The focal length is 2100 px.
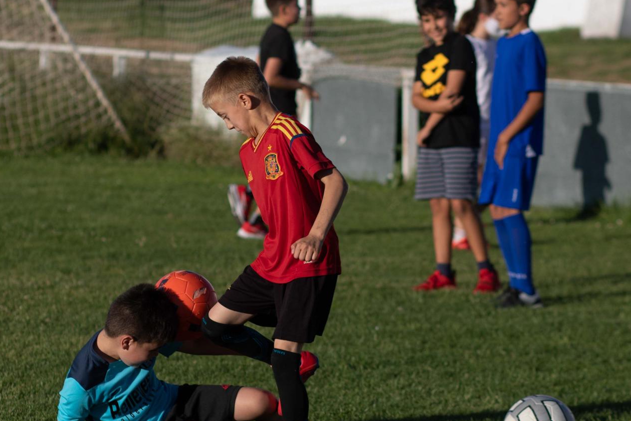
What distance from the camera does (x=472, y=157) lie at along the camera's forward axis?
15499 millimetres

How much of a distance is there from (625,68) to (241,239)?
25145 millimetres

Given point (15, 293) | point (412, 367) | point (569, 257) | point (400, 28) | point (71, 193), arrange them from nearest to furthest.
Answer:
point (412, 367), point (15, 293), point (569, 257), point (71, 193), point (400, 28)

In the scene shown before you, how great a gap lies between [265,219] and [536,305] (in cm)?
652

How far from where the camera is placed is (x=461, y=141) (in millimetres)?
15435

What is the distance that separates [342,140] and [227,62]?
1786cm

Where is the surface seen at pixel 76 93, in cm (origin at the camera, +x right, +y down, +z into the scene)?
(-318, -156, 2790)

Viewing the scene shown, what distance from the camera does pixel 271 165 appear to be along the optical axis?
7.97 meters

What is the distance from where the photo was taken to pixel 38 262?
15.5m

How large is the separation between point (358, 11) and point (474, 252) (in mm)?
22174

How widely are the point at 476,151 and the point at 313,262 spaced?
765cm

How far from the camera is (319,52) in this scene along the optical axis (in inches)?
1050

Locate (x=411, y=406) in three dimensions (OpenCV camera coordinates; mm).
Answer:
(464, 951, 10218)

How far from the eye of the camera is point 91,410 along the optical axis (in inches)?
322

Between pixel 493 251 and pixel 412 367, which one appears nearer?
pixel 412 367

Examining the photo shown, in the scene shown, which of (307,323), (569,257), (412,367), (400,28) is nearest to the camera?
(307,323)

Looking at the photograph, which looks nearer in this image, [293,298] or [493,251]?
[293,298]

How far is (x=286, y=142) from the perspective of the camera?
794 centimetres

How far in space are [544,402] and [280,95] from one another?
8.80 m

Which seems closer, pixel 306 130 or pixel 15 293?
pixel 306 130

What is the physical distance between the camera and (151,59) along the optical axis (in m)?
29.5

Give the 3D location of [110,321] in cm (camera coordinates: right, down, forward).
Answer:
(-76, 41, 782)

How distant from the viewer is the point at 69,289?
1396 centimetres
